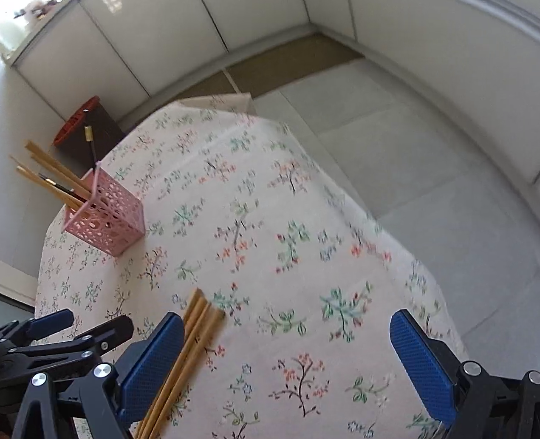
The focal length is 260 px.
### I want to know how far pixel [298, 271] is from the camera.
roughly 9.4 in

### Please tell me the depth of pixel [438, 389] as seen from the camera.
roughly 2.3 in

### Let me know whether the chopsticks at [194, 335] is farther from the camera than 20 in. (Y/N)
N

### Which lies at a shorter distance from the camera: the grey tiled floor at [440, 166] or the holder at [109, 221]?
the holder

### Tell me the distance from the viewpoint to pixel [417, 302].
roughly 7.8 in

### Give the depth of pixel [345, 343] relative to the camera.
roughly 7.6 in

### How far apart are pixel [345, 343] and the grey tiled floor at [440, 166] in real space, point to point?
roughly 20.9 in

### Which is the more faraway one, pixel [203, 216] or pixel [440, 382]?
pixel [203, 216]

